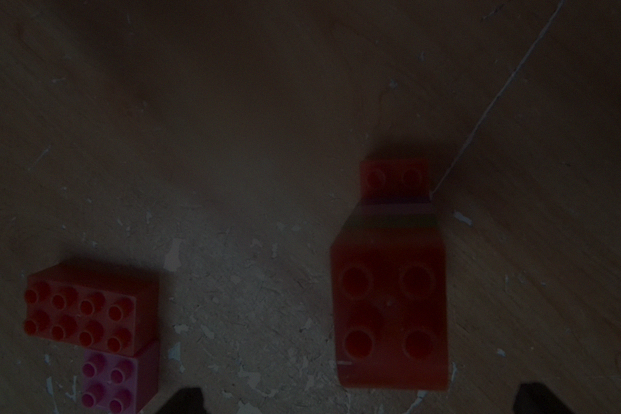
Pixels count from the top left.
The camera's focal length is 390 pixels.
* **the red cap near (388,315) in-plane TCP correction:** 7 millimeters to the right and 11 millimeters up.
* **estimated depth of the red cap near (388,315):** 106 millimeters.
